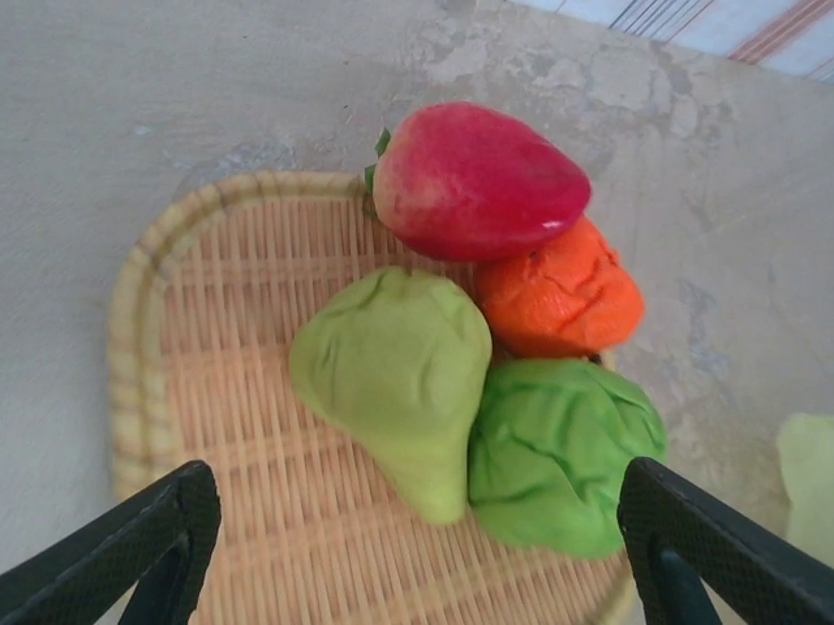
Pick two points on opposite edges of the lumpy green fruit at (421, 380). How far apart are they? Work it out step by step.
Actual span ~ 5.4 cm
Edges: (360, 443), (482, 319)
Span in pixels = sqrt((482 - 360)**2 + (443 - 319)**2) = 174 px
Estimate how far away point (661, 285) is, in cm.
29.4
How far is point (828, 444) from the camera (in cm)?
31.7
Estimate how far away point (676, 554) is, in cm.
7.6
